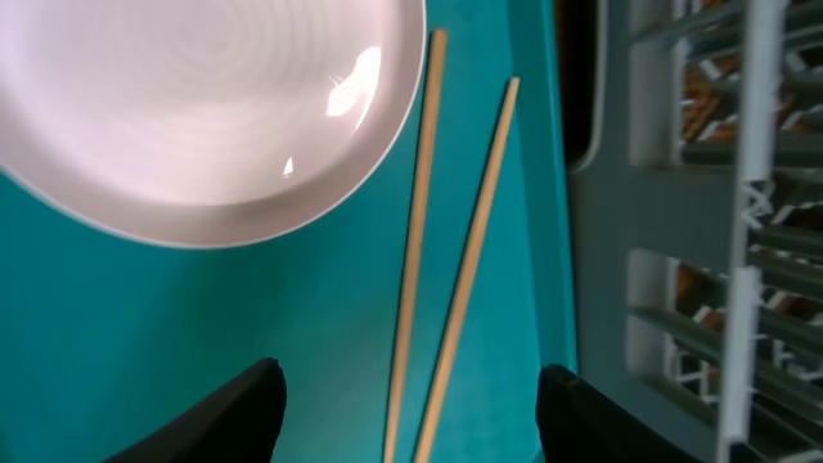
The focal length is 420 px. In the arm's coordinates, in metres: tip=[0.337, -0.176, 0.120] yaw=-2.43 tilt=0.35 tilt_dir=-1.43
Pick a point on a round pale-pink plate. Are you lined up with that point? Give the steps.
Round pale-pink plate: pixel (203, 115)
Where the gripper would land: (365, 259)
Gap right in the image ~ -0.071 m
Gap up in the image ~ 0.069 m
Image right, in the arm's axes = (cos(yaw), sin(yaw)) = (cos(-2.43), sin(-2.43)) = (-0.757, -0.653)
Image up, in the arm's axes = (-sin(yaw), cos(yaw)) = (0.653, -0.757)
Move = gap right * image right + gap up * image up = -0.071 * (-0.757, -0.653) + 0.069 * (0.653, -0.757) = (0.099, -0.006) m
Target = tip + move = (0.337, -0.176) + (0.099, -0.006) = (0.436, -0.182) m
Length of the move = sqrt(0.099**2 + (-0.006)**2) = 0.099 m
Lined up (within 0.02 m)? 0.099 >= 0.02, so no
